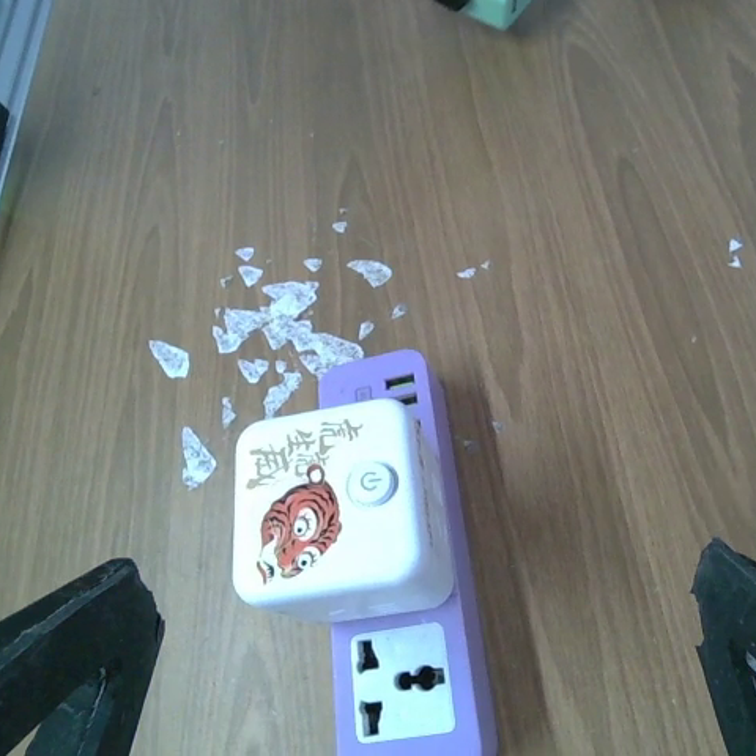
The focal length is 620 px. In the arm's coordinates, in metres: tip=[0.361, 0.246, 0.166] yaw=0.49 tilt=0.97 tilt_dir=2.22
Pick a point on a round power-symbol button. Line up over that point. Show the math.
Round power-symbol button: at (374, 479)
Where the gripper would land: (519, 658)
Error right in the picture ≈ -0.029 m
Error up in the picture ≈ 0.041 m
Picture right, in the arm's axes = (cos(yaw), sin(yaw)) = (cos(0.49), sin(0.49)) = (0.882, 0.471)
Picture up, in the arm's axes = (-sin(yaw), cos(yaw)) = (-0.471, 0.882)
Move = error right * picture right + error up * picture up = -0.029 * (0.882, 0.471) + 0.041 * (-0.471, 0.882) = (-0.045, 0.023) m
New position = tip + move = (0.361, 0.246) + (-0.045, 0.023) = (0.316, 0.269) m
Distance to move = sqrt((-0.045)^2 + 0.023^2) = 0.051 m
Lined up already (within 0.02 m)? 0.051 >= 0.02, so no
